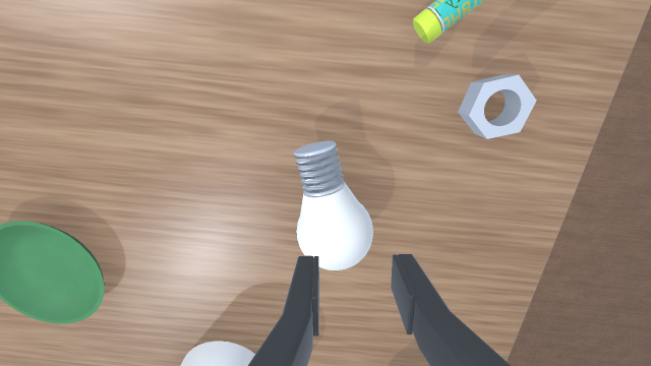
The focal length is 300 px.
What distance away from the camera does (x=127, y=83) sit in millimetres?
189

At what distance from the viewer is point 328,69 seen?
18.3 centimetres

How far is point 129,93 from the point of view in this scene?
0.625ft

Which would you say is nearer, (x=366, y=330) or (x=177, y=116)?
(x=177, y=116)

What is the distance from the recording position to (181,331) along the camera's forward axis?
25.6 cm

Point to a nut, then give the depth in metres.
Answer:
(511, 111), 0.179 metres

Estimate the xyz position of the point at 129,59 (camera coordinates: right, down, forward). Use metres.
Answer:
(-0.118, -0.075, 0.184)

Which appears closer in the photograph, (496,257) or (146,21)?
(146,21)

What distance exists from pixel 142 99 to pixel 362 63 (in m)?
0.14

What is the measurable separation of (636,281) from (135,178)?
74.95 inches

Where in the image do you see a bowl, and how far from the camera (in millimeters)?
[48,273], 235 millimeters

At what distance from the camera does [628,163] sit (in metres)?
1.15

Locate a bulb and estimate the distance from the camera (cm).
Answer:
(330,210), 17.0 cm

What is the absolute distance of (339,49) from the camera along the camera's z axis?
0.18 metres

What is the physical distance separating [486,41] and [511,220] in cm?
12.0

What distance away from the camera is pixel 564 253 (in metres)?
1.29

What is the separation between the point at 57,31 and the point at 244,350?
26.1 centimetres

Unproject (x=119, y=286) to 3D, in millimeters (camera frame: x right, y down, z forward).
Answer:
(-164, 82, 242)

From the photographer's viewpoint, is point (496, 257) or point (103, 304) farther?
point (103, 304)

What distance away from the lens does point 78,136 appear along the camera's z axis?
201mm
